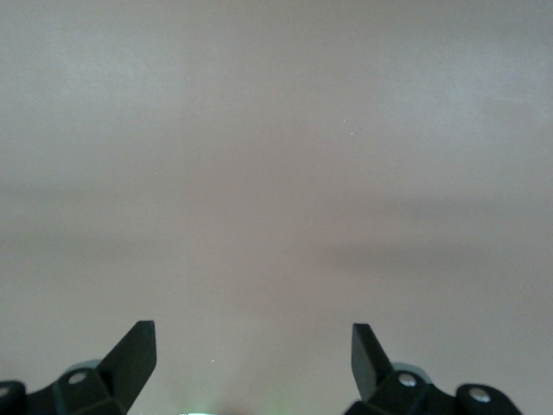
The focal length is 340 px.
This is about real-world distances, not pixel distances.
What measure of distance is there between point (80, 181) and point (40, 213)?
3.61 inches

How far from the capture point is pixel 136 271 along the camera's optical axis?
58.0 cm

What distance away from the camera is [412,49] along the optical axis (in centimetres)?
49.6

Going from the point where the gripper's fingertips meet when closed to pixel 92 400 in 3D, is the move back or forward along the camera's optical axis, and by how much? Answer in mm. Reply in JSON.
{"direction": "back", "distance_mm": 66}

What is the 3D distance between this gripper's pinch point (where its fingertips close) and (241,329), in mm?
478

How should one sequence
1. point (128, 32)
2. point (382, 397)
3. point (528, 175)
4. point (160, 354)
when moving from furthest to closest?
point (160, 354)
point (528, 175)
point (128, 32)
point (382, 397)

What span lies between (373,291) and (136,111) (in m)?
0.495

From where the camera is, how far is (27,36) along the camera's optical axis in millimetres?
486

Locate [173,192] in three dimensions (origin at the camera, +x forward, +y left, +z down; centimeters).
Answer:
(54.5, 17.2, -2.7)

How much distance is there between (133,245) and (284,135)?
1.032 feet

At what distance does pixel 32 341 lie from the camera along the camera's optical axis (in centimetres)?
61.1

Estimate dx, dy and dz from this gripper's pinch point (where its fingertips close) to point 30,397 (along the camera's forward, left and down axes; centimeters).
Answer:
(-6.1, 6.6, -0.2)

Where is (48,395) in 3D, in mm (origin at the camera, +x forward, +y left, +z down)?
(105, 73, 59)

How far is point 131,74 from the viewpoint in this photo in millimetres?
500

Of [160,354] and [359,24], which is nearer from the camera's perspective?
[359,24]

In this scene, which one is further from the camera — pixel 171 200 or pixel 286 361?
pixel 286 361

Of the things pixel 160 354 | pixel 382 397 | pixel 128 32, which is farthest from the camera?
pixel 160 354

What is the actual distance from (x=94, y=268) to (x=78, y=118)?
252 mm

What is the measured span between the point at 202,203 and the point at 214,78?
196 millimetres

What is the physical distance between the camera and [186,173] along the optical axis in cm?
53.8

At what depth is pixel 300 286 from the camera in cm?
58.9

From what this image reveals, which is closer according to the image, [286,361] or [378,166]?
[378,166]

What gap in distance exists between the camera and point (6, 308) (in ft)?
1.947

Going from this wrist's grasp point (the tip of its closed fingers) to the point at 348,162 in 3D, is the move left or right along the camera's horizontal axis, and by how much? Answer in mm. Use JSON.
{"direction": "right", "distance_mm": 123}

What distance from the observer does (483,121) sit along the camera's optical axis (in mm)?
523

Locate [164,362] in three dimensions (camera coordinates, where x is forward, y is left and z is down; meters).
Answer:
(0.626, 0.215, 0.290)

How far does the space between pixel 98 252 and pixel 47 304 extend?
14.4 cm
